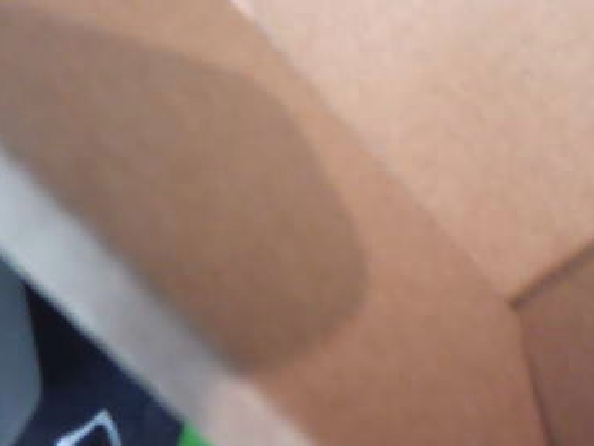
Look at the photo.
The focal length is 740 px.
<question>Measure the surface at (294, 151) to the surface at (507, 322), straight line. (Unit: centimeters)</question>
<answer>~4.5 cm</answer>
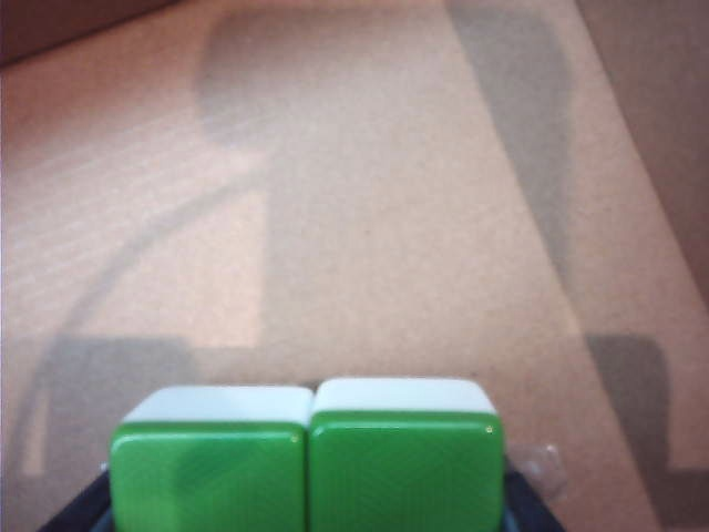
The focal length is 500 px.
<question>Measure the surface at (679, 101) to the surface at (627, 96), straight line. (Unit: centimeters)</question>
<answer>~1.3 cm</answer>
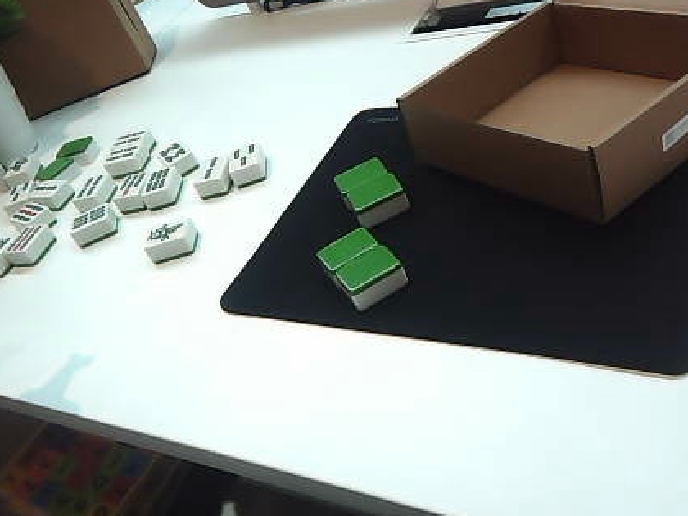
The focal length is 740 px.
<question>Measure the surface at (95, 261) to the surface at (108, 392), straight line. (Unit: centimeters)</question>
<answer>~20.3 cm</answer>
